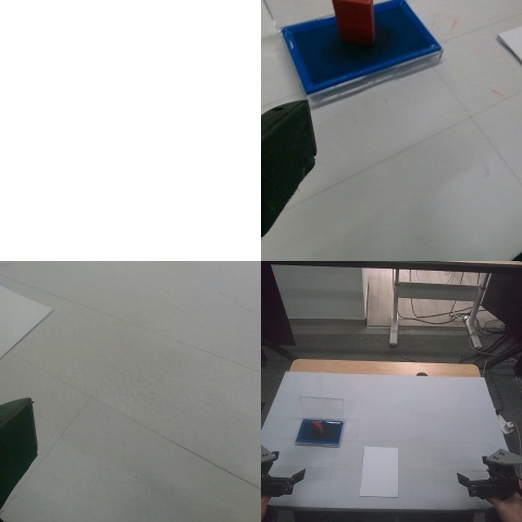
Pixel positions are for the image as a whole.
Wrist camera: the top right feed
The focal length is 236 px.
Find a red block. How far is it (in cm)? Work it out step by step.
Pixel: (353, 18)
Endpoints: (337, 22), (374, 22)
Span in pixels = 374 - 337 = 37 px
True span ≈ 3.2 cm
Distance = focal length · true span / span in pixels = 236 · 3.2 / 37 = 20.4 cm
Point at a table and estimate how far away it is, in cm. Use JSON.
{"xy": [445, 22], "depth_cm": 27.2}
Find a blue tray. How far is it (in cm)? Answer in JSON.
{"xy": [360, 52], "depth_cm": 21.9}
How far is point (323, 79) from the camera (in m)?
0.200
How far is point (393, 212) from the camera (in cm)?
16.8
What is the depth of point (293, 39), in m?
0.219
